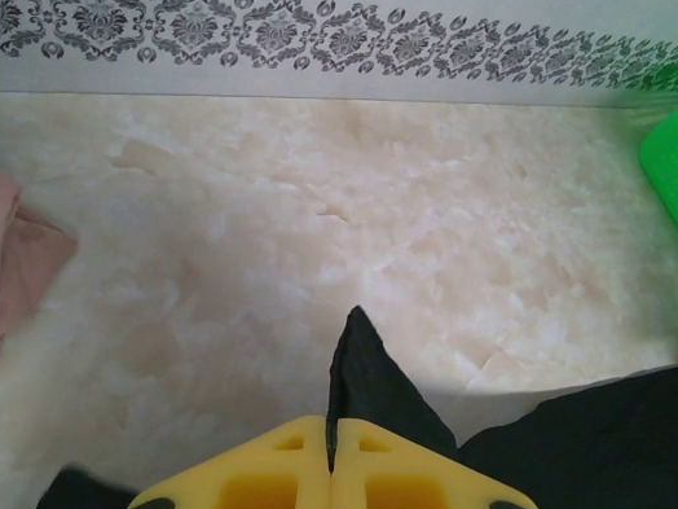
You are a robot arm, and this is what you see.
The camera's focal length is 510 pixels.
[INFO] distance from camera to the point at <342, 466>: 0.073 metres
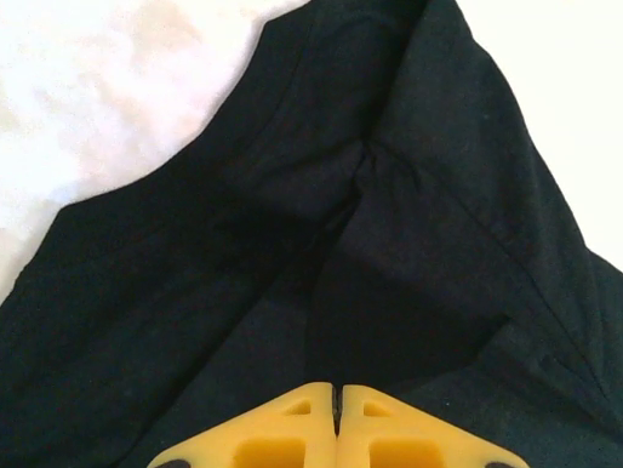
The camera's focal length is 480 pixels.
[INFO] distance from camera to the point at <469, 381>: 0.235 metres
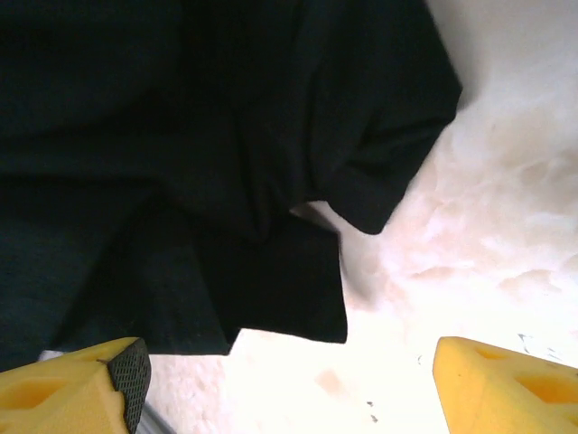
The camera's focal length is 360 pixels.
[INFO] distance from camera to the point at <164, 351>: 0.160 metres
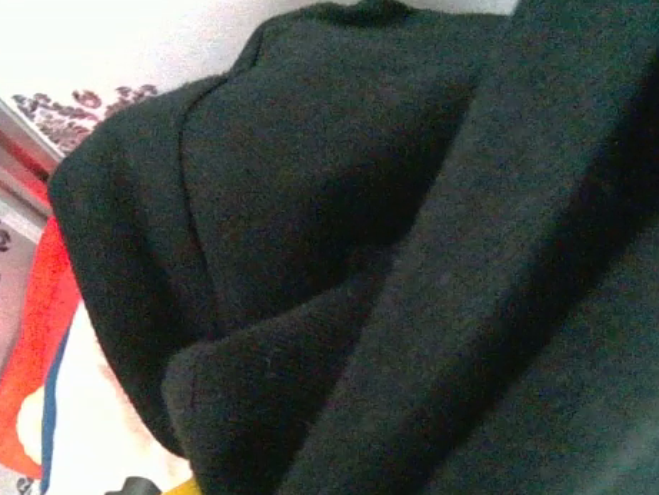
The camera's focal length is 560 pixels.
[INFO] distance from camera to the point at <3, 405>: 0.303 metres
